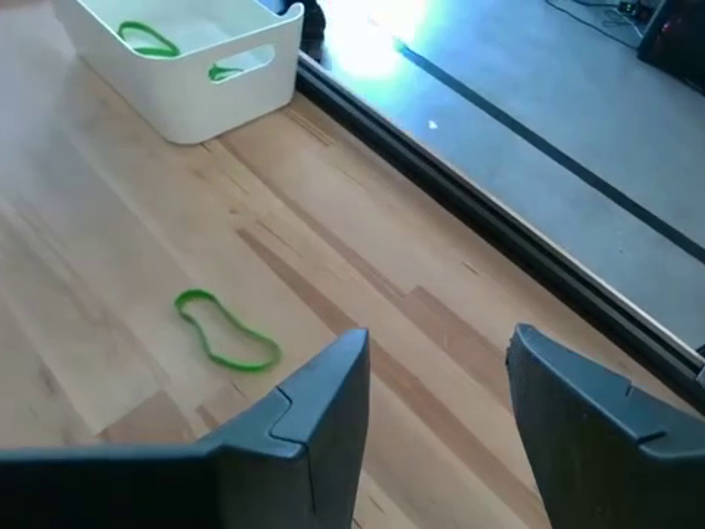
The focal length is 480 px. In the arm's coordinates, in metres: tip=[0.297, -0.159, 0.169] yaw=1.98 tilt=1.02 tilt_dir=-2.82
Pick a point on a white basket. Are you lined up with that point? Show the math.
White basket: at (176, 112)
Spot straight below the gripper: (370, 503)
Gap right in the picture ≈ -0.157 m
Gap up in the picture ≈ 0.248 m
Picture right, in the arm's axes = (cos(yaw), sin(yaw)) = (cos(1.98), sin(1.98)) = (-0.398, 0.917)
Picture up, in the arm's axes = (-sin(yaw), cos(yaw)) = (-0.917, -0.398)
Move = gap right × picture right + gap up × picture up = -0.157 × (-0.398, 0.917) + 0.248 × (-0.917, -0.398) = (-0.165, -0.243) m
Goal = tip + move = (0.297, -0.159) + (-0.165, -0.243) = (0.132, -0.402) m
Length of the move = √((-0.165)² + (-0.243)²) = 0.294 m
Lined up (within 0.02 m)? 0.294 ≥ 0.02, so no
